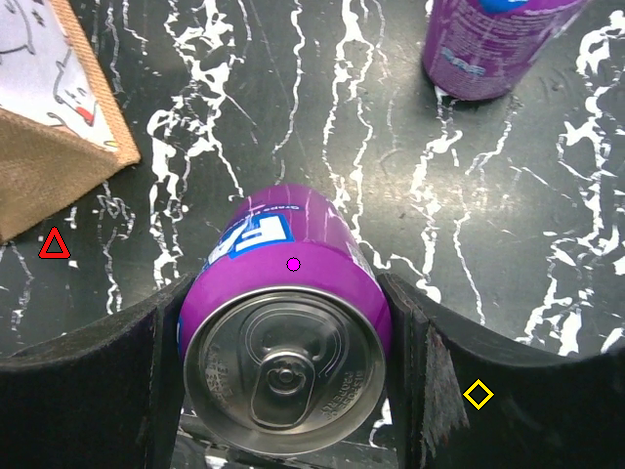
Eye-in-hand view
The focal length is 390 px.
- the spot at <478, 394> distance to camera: 68 mm.
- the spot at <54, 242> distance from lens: 289 mm.
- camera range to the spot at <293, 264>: 107 mm.
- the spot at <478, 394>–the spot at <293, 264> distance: 56 mm.
